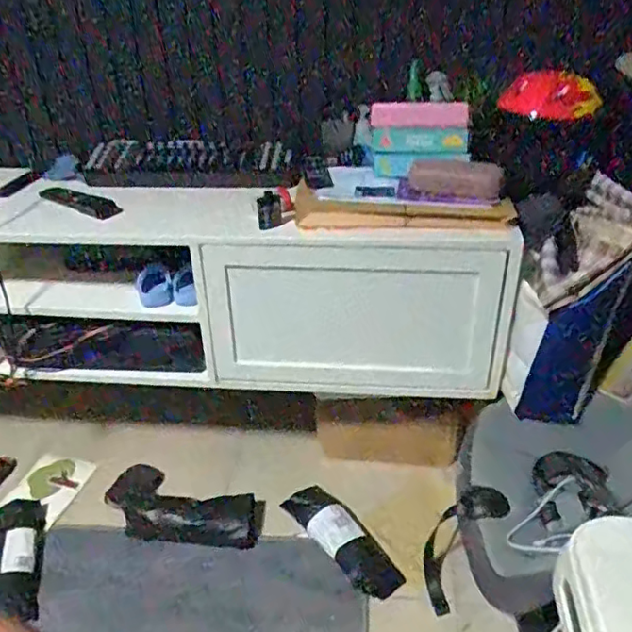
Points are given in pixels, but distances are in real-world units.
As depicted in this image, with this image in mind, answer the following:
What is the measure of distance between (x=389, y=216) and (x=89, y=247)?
0.57 m

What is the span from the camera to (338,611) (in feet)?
3.87

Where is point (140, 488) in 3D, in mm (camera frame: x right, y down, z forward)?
(-404, 396, 1373)

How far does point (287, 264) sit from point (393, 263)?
0.20m

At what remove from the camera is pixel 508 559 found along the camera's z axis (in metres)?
1.01

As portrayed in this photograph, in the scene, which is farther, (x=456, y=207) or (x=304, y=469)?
(x=304, y=469)

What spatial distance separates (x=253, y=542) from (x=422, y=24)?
1066 millimetres

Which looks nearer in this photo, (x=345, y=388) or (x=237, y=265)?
(x=237, y=265)

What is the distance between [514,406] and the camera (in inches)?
46.11

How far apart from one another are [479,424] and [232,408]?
0.65 metres

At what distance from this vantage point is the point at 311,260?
43.14 inches

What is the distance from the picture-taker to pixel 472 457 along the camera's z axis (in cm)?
122.0

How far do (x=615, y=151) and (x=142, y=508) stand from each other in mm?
1197

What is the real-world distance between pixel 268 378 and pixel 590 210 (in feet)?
2.32

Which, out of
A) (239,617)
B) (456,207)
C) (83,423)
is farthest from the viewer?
(83,423)

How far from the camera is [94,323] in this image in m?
1.22

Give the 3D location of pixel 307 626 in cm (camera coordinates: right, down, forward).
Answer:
(-1.8, 61.3, 117.7)

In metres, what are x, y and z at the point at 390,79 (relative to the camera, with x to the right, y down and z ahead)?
(0.140, -0.441, 1.116)

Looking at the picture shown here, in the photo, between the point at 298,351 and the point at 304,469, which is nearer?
the point at 298,351

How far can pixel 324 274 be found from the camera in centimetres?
111.3

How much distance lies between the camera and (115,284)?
125.7 centimetres

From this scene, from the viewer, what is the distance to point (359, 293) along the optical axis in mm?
1133

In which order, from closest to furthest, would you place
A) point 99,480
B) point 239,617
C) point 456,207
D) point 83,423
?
point 456,207
point 239,617
point 99,480
point 83,423
